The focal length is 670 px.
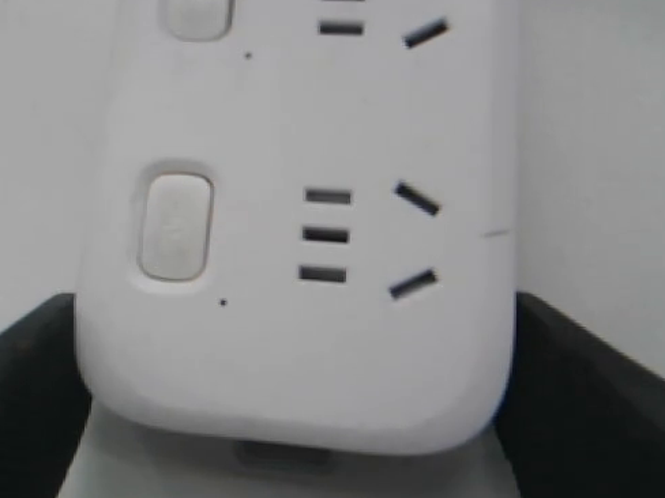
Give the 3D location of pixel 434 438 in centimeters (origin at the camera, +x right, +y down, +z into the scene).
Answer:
(1.5, 2.8, 10.2)

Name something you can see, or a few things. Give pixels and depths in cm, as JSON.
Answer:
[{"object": "power strip", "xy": [292, 346], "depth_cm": 10.4}]

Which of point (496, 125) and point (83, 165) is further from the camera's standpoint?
point (83, 165)

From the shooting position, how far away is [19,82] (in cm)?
14.4

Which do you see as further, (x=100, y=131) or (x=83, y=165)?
(x=83, y=165)

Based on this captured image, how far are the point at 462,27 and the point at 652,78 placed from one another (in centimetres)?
5.1

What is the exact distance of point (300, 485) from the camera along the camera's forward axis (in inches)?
5.20

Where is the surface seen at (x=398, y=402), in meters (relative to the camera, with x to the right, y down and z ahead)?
(0.010, 0.022, 0.102)

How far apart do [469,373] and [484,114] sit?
1.60 inches

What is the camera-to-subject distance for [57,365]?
0.341ft

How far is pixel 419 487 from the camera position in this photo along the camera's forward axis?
0.431ft

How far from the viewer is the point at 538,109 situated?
13.9 centimetres

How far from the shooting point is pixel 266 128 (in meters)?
0.109

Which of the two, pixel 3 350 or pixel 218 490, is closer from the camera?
pixel 3 350

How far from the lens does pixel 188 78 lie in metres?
0.112

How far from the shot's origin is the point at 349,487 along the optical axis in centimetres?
13.2
